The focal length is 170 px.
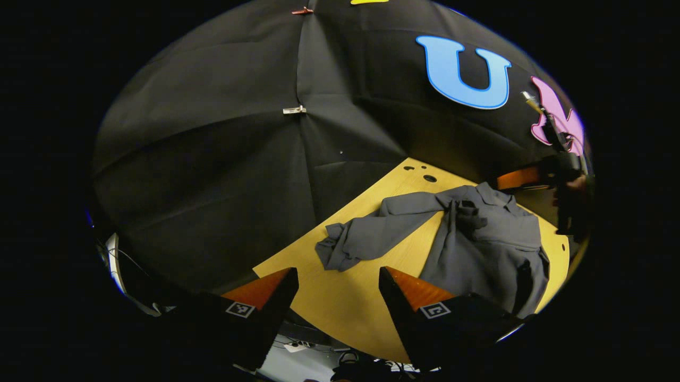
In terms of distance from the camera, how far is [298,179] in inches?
29.01

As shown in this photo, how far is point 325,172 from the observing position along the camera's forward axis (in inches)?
30.04

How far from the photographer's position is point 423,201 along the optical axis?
0.431 m

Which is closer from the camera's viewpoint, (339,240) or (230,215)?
(339,240)

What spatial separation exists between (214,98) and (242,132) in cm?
19.0

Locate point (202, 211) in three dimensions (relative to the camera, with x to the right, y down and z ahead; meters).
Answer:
(-0.532, 0.072, 0.494)

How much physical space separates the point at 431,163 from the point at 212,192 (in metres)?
0.911

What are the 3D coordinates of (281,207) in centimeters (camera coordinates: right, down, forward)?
(-26.5, 6.3, 73.8)

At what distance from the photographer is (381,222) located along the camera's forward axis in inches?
12.96

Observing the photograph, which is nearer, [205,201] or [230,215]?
[205,201]

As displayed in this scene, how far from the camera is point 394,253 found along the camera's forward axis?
306 millimetres

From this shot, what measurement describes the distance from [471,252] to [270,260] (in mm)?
429

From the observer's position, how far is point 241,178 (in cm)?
56.9

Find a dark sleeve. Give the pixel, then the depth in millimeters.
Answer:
[375,237], 315 millimeters

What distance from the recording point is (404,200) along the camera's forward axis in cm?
43.1

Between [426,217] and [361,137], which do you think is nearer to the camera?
[426,217]

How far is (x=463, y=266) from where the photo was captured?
0.822ft

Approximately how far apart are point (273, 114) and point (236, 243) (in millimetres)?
645
